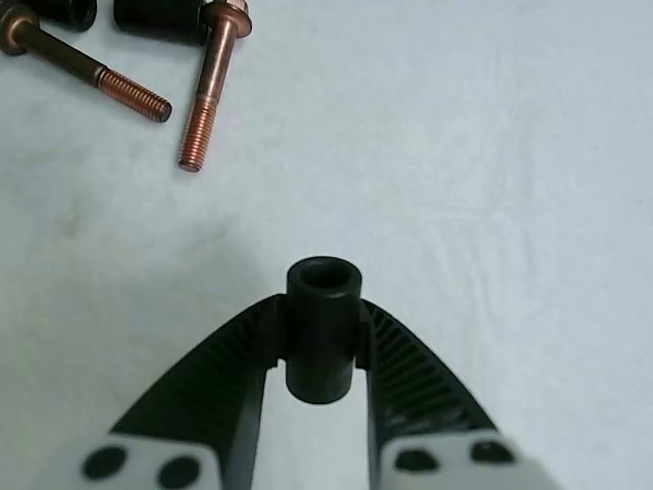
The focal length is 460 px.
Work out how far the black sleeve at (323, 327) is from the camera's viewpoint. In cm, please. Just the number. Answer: 12.0
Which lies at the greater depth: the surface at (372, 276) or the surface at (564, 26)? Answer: surface at (564, 26)
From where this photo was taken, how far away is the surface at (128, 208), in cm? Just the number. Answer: 17.8
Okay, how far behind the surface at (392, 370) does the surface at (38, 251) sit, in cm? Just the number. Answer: 6.8
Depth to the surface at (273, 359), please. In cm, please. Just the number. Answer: 12.0
